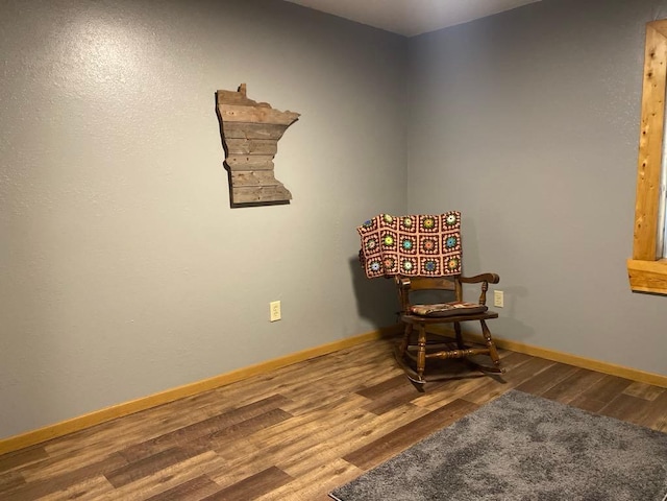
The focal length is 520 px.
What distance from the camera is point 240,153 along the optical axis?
286cm

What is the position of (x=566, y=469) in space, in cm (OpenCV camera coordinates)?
(89, 83, 198)

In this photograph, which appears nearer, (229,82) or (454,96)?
(229,82)

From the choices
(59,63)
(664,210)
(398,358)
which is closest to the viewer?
(59,63)

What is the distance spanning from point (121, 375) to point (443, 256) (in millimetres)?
1935

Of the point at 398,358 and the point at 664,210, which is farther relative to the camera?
the point at 398,358

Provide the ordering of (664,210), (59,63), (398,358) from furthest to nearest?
(398,358) > (664,210) > (59,63)

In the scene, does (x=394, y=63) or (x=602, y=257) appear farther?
(x=394, y=63)

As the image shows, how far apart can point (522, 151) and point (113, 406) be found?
108 inches

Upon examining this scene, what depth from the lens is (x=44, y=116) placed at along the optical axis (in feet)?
7.39

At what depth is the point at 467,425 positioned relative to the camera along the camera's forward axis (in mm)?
2348

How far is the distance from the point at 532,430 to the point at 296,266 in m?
1.62

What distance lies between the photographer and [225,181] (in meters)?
2.86

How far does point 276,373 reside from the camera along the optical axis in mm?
3100

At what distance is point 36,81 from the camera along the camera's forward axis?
7.29ft

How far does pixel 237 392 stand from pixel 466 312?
51.9 inches

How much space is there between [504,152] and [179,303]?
220 cm

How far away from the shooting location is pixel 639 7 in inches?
106

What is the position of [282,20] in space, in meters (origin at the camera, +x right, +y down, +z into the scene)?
(-0.29, -1.34, 3.02)

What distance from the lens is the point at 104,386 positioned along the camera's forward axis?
2.51m

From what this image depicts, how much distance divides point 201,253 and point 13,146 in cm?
100

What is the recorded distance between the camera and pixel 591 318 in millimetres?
3029

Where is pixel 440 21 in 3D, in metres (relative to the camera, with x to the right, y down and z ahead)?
(0.70, -1.51, 3.41)
